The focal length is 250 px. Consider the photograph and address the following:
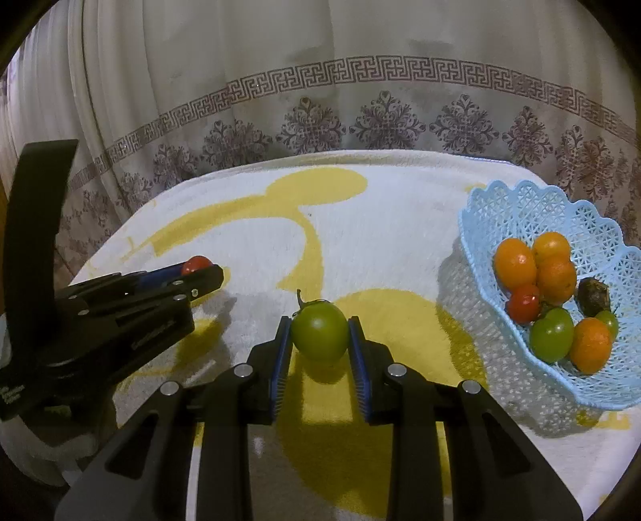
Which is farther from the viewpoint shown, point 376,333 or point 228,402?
point 376,333

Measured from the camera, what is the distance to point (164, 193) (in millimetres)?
455

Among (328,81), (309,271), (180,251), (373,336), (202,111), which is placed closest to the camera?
(373,336)

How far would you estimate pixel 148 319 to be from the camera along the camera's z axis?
0.274ft

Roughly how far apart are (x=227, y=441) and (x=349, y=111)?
0.48m

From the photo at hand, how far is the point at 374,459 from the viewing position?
0.10 metres

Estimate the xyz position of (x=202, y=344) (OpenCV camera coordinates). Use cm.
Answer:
(-9.4, 6.6, 17.6)

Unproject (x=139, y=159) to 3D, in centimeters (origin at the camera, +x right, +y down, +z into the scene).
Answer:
(-42.4, -24.5, 43.3)

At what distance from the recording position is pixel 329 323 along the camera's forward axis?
106 millimetres

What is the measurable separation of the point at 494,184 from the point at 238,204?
31.3 centimetres

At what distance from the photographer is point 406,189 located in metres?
0.28

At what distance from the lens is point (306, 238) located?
0.25 meters

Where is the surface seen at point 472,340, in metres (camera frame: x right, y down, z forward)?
(0.102, 0.051, 0.134)

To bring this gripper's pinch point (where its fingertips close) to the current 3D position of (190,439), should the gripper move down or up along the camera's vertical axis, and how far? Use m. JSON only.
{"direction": "down", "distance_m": 0.019}

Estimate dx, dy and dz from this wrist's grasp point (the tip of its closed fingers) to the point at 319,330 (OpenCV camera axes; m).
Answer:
(0.000, -0.007, -0.024)

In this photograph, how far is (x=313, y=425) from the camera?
0.12 m

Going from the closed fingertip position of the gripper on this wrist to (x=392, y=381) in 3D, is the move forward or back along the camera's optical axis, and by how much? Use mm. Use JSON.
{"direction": "back", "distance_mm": 58}

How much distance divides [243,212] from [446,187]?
0.858 feet

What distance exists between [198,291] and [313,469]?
5.12 inches

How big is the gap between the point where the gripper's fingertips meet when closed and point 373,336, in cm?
4.7

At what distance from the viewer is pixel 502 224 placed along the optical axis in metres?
0.17

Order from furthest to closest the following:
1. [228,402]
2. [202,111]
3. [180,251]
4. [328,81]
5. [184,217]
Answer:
[202,111]
[328,81]
[184,217]
[180,251]
[228,402]

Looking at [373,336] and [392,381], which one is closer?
[392,381]

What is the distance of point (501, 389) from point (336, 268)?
0.530 ft

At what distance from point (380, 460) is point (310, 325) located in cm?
8.7

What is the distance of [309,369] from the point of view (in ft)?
0.49

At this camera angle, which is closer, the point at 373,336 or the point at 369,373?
the point at 369,373
